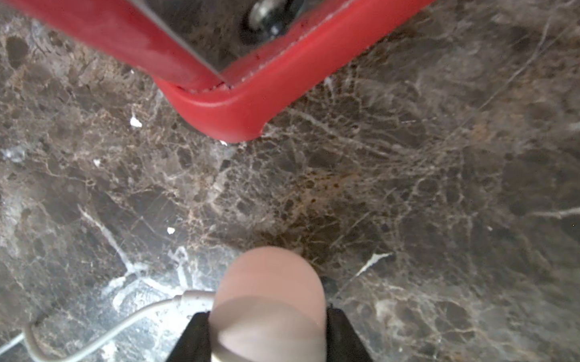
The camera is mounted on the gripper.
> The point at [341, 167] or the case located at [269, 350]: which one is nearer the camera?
The case located at [269, 350] is in front.
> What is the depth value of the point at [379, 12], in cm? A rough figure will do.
9 cm.
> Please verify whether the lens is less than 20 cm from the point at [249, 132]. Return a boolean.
true
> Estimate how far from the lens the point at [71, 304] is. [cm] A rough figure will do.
Depth: 15 cm.
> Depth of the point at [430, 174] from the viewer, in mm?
It's 125 mm away.
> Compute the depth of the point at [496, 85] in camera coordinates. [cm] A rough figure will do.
Close to 12 cm.
